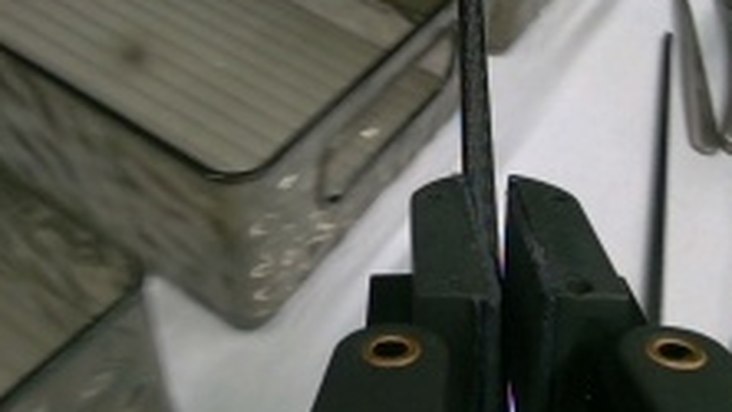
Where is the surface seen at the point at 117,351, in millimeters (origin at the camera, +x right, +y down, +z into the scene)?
(-55, 32, 165)

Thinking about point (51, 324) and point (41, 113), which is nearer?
point (41, 113)

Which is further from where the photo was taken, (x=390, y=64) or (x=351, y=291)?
(x=351, y=291)

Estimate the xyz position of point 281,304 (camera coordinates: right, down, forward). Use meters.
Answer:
(-0.027, 0.033, 0.242)

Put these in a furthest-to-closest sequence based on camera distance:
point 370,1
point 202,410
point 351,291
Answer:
point 370,1, point 351,291, point 202,410

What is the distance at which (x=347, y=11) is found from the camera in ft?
1.093

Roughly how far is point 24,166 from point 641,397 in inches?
9.33

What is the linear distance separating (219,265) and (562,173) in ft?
0.492

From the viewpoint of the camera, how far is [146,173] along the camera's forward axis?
19.9 centimetres

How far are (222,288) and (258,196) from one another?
0.162 feet

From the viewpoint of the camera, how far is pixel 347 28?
1.108 ft

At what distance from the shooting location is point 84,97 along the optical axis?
194 millimetres

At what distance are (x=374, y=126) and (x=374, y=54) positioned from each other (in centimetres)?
10.5

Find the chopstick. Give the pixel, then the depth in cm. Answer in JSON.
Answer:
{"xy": [473, 8], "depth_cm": 14.0}

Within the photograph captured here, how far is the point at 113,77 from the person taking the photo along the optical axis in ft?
1.014

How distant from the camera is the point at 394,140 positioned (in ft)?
0.834

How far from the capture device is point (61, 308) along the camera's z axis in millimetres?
239

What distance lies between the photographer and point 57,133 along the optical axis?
0.217m
